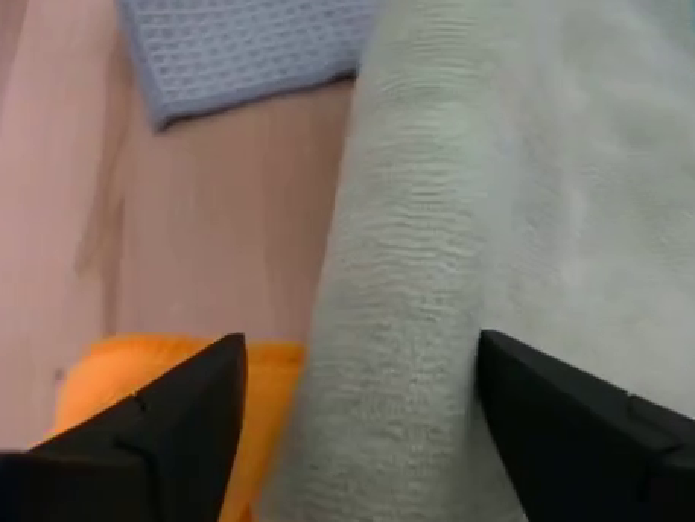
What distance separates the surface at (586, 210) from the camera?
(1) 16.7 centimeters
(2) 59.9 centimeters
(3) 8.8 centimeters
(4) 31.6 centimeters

(1) 16.7 centimeters

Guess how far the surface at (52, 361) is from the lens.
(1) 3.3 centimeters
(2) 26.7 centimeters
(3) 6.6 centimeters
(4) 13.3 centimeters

(4) 13.3 centimeters

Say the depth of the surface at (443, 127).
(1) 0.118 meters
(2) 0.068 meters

(1) 0.118 meters

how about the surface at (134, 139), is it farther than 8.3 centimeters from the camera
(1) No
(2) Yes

(2) Yes

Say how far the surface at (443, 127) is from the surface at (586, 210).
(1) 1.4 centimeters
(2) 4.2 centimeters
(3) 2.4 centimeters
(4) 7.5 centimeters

(4) 7.5 centimeters

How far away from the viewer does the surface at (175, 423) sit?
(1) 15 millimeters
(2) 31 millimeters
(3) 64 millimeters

(3) 64 millimeters

